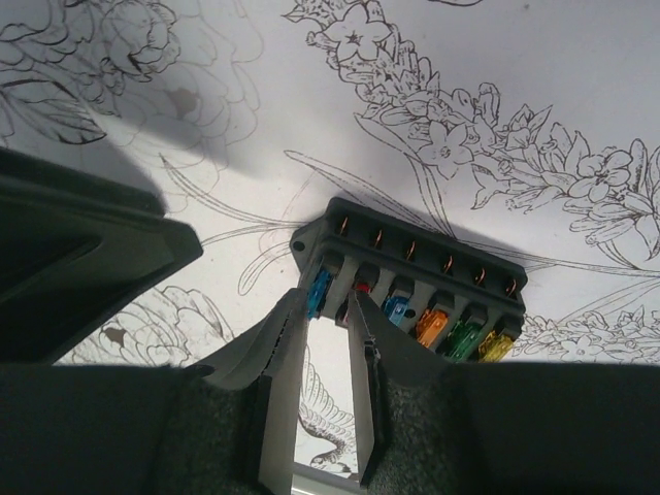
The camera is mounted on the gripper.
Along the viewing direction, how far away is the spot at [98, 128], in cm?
Around 17.3 cm.

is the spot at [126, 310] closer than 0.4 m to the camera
Yep.

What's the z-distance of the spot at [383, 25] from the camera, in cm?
It's 14.0 cm away.

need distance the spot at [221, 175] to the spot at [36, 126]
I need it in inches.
Estimated: 3.3 in.

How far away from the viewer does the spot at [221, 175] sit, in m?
Maybe 0.179 m.

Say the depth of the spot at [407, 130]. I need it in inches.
Its depth is about 6.2 in.

